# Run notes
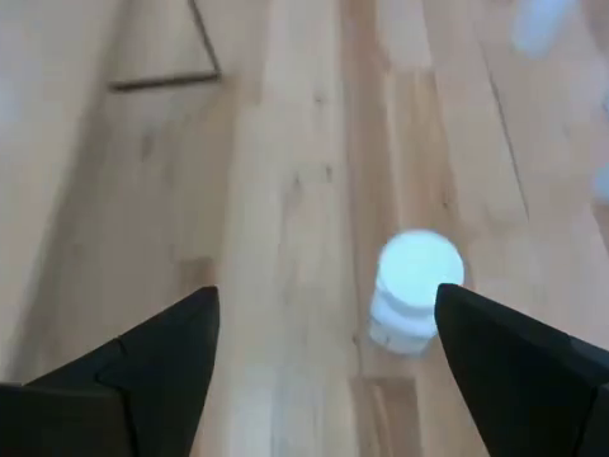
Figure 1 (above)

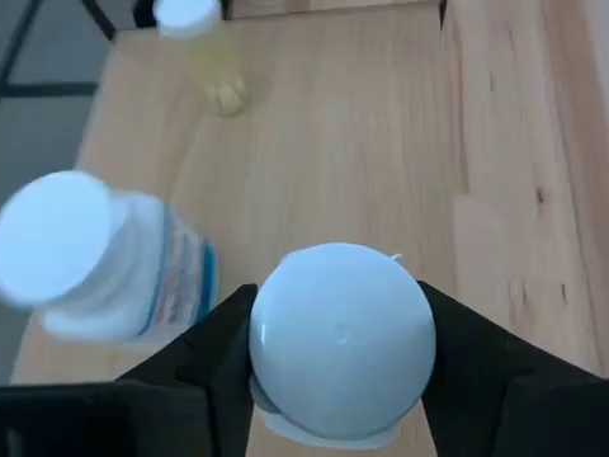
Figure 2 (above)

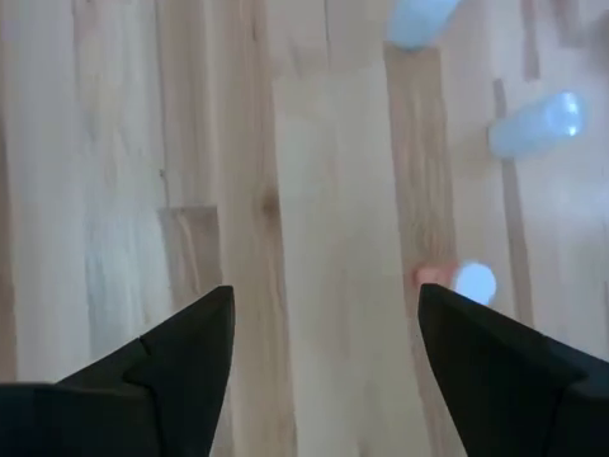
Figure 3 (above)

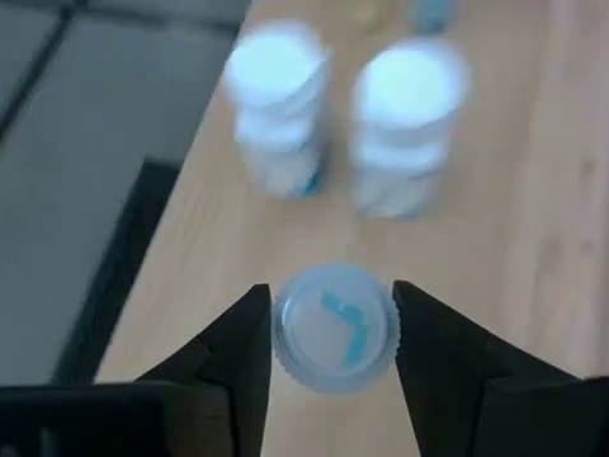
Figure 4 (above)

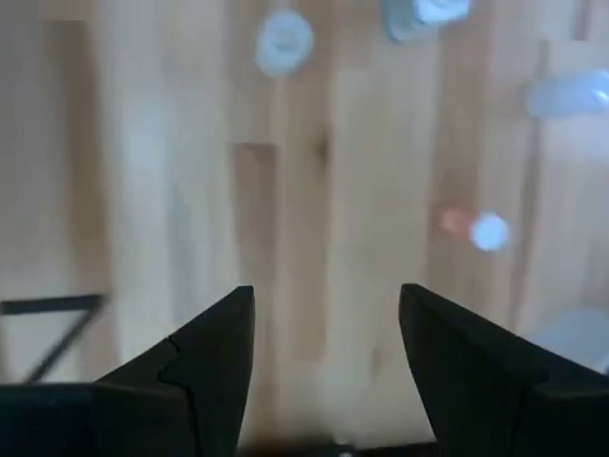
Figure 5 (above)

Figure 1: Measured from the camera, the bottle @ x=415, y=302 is 0.189m away.
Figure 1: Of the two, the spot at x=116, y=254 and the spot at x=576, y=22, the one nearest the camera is the spot at x=116, y=254.
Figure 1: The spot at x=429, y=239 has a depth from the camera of 0.201m.
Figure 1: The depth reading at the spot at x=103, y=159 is 0.365m.
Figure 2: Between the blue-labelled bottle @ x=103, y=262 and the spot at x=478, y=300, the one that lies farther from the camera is the spot at x=478, y=300.
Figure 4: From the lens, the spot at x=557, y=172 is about 0.383m away.
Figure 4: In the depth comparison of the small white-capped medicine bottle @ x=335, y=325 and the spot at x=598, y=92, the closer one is the small white-capped medicine bottle @ x=335, y=325.
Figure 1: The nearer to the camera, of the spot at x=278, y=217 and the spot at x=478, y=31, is the spot at x=278, y=217.
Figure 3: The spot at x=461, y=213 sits 0.320m from the camera.
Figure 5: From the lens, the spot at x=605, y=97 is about 0.303m away.
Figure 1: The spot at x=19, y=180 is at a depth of 0.165m.
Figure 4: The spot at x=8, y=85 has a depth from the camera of 1.490m.
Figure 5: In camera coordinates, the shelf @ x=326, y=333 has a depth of 0.366m.
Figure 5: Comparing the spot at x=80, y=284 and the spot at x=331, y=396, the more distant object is the spot at x=331, y=396.
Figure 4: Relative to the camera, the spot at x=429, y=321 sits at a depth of 0.083m.
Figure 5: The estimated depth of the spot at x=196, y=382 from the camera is 0.060m.
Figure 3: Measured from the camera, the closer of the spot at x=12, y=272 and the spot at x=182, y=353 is the spot at x=182, y=353.
